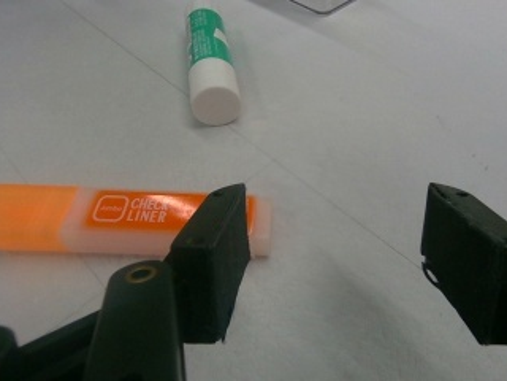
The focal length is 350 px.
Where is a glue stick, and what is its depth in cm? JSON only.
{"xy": [213, 83], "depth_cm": 17.2}
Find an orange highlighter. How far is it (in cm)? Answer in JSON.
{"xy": [62, 218], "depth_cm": 13.2}
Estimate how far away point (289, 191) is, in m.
0.164
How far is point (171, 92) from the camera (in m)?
0.205
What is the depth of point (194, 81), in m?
0.177
